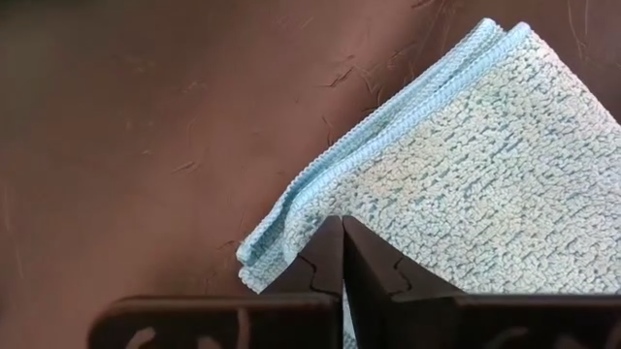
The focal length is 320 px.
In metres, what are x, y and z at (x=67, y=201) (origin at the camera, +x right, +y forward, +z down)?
(-0.095, 0.121, 0.009)

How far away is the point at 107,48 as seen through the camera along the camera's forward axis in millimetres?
132

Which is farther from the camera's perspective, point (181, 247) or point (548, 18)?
point (548, 18)

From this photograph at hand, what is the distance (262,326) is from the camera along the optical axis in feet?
0.12

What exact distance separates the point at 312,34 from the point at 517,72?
8.5 cm

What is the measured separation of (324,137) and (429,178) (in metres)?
0.04

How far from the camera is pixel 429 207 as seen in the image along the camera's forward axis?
0.12 m

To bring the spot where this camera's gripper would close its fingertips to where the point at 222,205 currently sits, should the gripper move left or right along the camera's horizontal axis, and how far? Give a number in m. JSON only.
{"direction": "left", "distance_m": 0.046}

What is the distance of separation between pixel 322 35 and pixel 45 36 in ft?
0.38

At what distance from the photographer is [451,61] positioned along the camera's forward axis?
4.97 inches

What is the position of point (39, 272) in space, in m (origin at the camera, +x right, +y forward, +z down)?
(-0.102, 0.116, 0.036)

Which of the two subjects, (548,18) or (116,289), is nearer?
(116,289)

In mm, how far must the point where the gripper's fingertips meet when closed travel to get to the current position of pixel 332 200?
14

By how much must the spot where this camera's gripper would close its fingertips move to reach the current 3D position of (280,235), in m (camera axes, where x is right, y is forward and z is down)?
(-0.022, 0.009, 0.003)

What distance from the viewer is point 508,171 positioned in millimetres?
125

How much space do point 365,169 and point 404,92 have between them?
3.6 cm

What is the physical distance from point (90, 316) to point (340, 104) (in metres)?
0.13

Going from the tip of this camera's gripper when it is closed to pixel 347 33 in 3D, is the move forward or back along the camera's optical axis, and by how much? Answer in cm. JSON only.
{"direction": "forward", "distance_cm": 3.2}

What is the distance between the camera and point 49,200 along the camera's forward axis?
0.394 feet

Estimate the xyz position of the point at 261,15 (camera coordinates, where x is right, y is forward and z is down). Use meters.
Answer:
(-0.023, 0.139, -0.072)

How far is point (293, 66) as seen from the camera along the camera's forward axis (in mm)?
137

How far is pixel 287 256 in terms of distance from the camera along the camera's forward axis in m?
0.12

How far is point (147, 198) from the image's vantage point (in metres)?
0.12

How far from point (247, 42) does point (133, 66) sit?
0.161 feet
